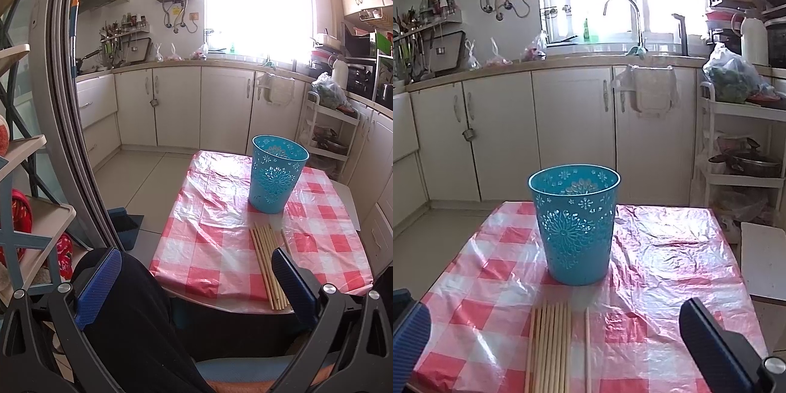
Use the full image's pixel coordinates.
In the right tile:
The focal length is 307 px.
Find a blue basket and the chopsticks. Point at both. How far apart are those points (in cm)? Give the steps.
Blue basket: pixel (574, 229), depth ≈ 41.3 cm
Chopsticks: pixel (548, 363), depth ≈ 33.5 cm
Offset across the image ≈ 16.1 cm
Depth offset = 41.3 − 33.5 = 7.8 cm
Distance = √(offset across the image² + depth offset²) = √(16.1² + 7.8²) = 17.9 cm
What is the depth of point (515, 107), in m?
1.381
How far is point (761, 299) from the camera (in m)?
0.587
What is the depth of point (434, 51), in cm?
169.9
